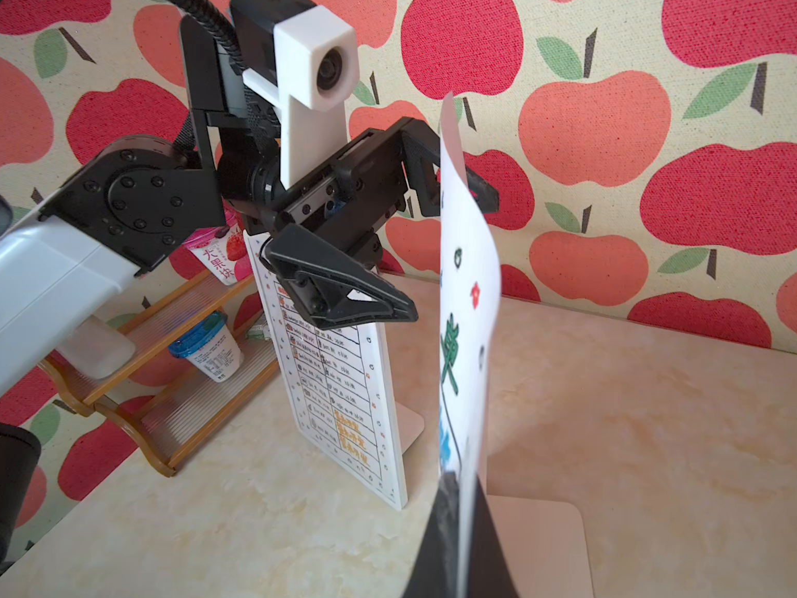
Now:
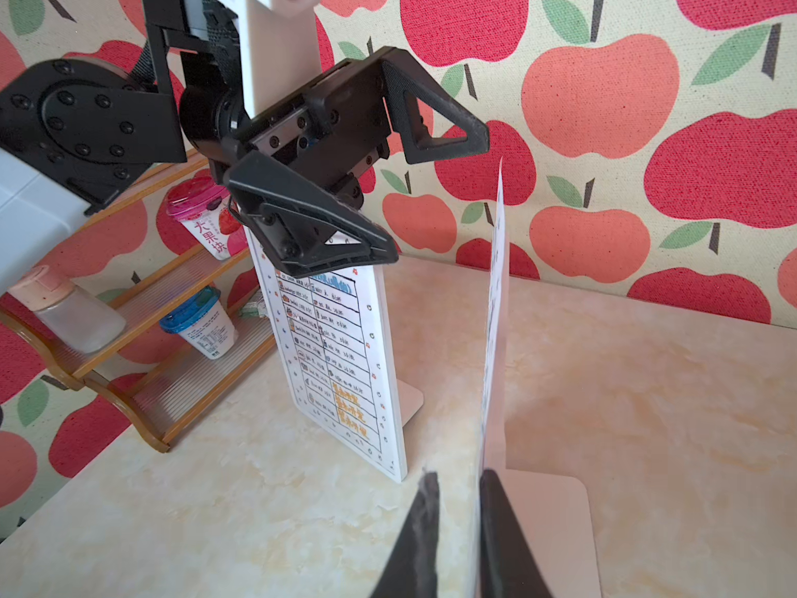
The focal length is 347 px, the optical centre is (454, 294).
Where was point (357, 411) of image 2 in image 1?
[358, 438]
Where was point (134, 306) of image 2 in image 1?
[143, 331]
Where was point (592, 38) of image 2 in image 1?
[586, 74]
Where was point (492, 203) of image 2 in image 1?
[492, 228]
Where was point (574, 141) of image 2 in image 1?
[571, 170]
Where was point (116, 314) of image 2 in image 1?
[126, 339]
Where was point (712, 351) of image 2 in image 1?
[712, 377]
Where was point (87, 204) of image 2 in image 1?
moved
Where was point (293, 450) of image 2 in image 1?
[295, 475]
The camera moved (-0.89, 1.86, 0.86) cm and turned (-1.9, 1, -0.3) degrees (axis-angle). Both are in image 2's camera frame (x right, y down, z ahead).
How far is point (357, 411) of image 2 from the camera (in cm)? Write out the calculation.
Match in image 1: (358, 438)
Lens distortion: small, but non-square pixels can throw off triangulation
Estimated depth ≈ 42.9 cm
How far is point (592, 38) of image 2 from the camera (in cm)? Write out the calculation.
Match in image 1: (586, 74)
Lens distortion: small, but non-square pixels can throw off triangulation
Estimated depth ≈ 40.8 cm
